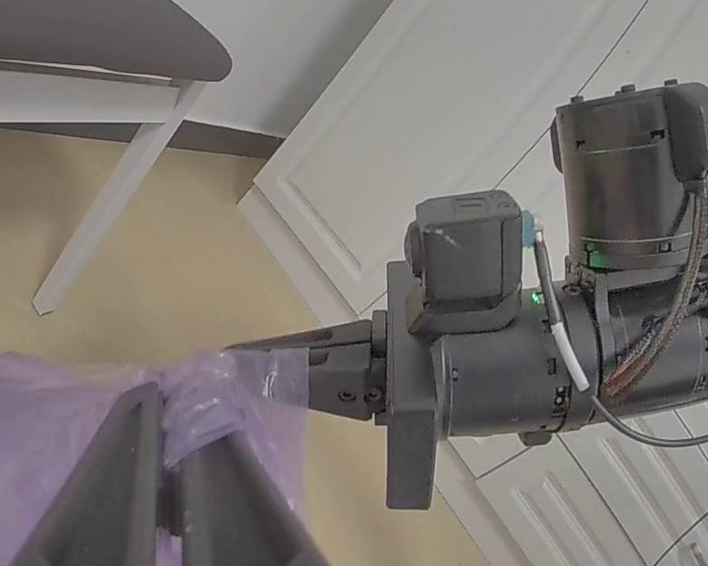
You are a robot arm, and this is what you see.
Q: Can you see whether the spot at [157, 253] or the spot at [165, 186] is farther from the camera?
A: the spot at [165, 186]
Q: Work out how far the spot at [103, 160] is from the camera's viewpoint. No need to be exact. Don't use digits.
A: eighty-five centimetres
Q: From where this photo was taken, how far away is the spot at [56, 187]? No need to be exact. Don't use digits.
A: seventy-one centimetres
